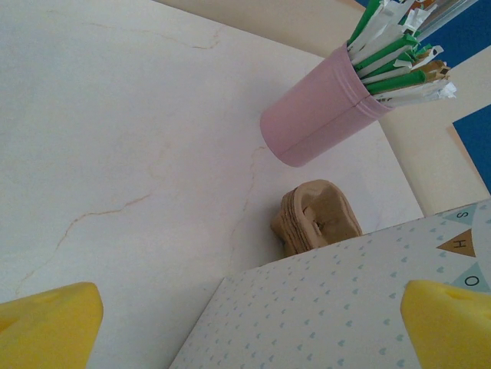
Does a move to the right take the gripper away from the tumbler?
no

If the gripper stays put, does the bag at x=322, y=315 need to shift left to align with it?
yes

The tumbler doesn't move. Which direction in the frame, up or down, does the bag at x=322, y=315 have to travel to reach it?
up

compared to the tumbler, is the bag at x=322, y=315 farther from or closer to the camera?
closer

